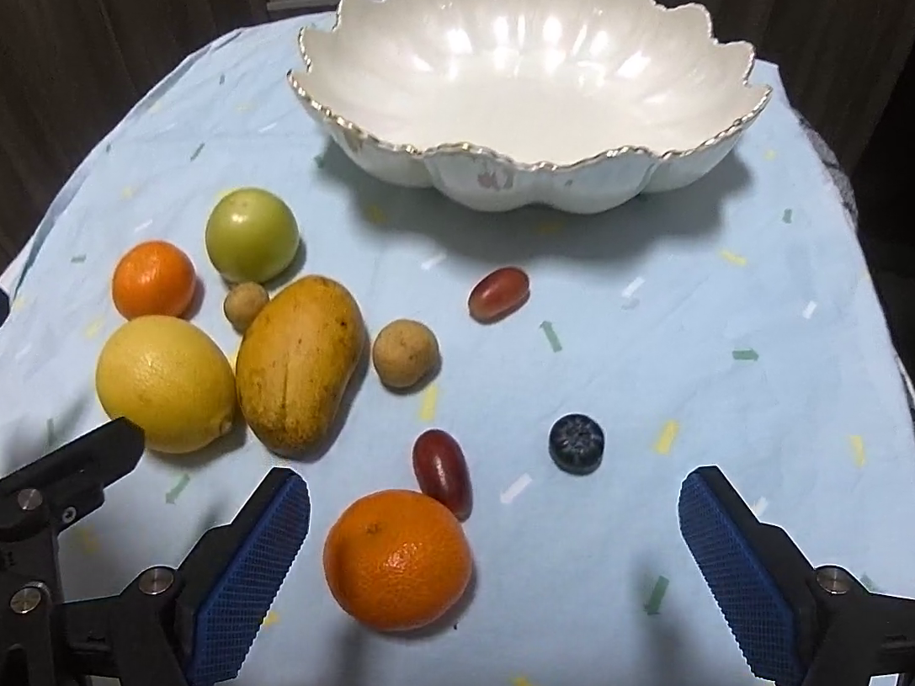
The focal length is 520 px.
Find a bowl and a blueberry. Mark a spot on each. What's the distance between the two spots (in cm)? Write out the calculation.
Bowl: pixel (497, 87), depth ≈ 34.1 cm
Blueberry: pixel (577, 438), depth ≈ 18.6 cm
Offset across the image ≈ 21.3 cm
Depth offset = 34.1 - 18.6 = 15.5 cm
Straight-line distance = √(offset across the image² + depth offset²) = √(21.3² + 15.5²) = 26.3 cm
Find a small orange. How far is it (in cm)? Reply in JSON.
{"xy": [394, 555], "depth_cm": 13.7}
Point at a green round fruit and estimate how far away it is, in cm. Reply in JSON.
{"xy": [254, 229], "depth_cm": 21.9}
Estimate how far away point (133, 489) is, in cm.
17.5
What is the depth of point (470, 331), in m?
0.228
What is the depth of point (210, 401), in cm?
17.1
